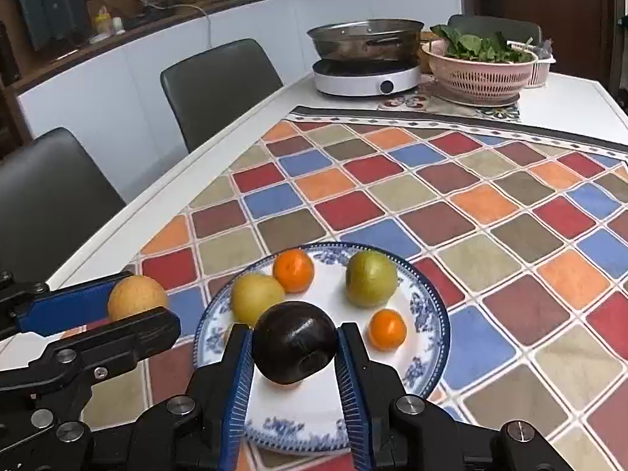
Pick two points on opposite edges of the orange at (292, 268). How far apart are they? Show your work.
Actual size ≈ 4.0 cm
Opposite edges: (280, 253), (307, 286)
Size in pixels = √((307 - 280)² + (286 - 253)²) = 43 px
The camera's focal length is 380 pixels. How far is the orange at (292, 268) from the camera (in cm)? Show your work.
Depth = focal length · actual size / size in pixels = 380 · 4.0 / 43 = 35.3 cm
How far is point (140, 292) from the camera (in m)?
0.139
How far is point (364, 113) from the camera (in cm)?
69.0
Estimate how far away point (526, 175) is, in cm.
44.7
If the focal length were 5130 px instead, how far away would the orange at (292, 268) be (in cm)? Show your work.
Depth = focal length · actual size / size in pixels = 5130 · 4.0 / 43 = 477.2 cm
